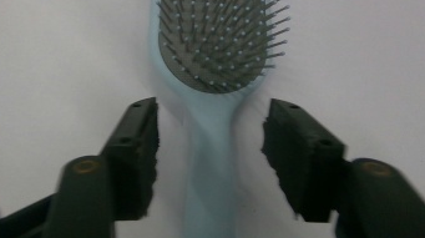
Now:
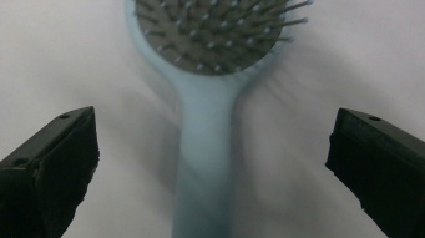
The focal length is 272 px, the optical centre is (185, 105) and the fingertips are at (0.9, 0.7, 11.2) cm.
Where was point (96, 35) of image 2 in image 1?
[120, 63]
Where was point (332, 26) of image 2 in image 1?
[301, 62]
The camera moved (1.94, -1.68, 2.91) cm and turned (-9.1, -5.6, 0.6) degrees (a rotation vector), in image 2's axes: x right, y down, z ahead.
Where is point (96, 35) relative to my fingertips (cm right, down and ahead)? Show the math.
Same point in image 1: (120, 63)
Lens distortion: small
Corrected for the turn = (120, 63) rotated by (9.1, 5.6, -0.6) degrees = (145, 19)
Shift in x = 145 - 96 = 49 px
Pixels from centre = 145 - 185 = -40 px
Depth = (focal length · move right - pixels from centre · move ahead) / shift = (272 · 1.94 - (-40) · 2.91) / 49 = (527.68 - (-116.4)) / 49 = 644.08 / 49 = 13.1 cm
Right of the camera = (x - centre x) · depth / focal length = (96 - 185) · 13.1 / 272 = -4.3 cm
Down from the camera = (y - centre y) · depth / focal length = (35 - 105) · 13.1 / 272 = -3.4 cm
From the fingertips = (right, down, depth) - fingertips = (-4.3, -3.4, 13.1) - (0.9, 0.7, 11.2) = (-5.2, -4.1, 1.9) cm
Is that point where the fingertips would close? no
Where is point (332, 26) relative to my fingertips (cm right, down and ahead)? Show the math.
Same point in image 1: (301, 62)
Lens distortion: small
Corrected for the turn = (301, 62) rotated by (9.1, 5.6, -0.6) degrees = (339, 11)
Shift in y = 11 - 26 = -15 px
Pixels from centre = 11 - 105 = -94 px
Depth = (focal length · move down - pixels from centre · move ahead) / shift = (272 · (-1.68) - (-94) · 2.91) / (-15) = (-456.96 - (-273.54)) / (-15) = -183.42 / (-15) = 12.2 cm
Right of the camera = (x - centre x) · depth / focal length = (332 - 185) · 12.2 / 272 = 6.6 cm
Down from the camera = (y - centre y) · depth / focal length = (26 - 105) · 12.2 / 272 = -3.5 cm
From the fingertips = (right, down, depth) - fingertips = (6.6, -3.5, 12.2) - (0.9, 0.7, 11.2) = (5.7, -4.2, 1.0) cm
Is that point where the fingertips would close? no
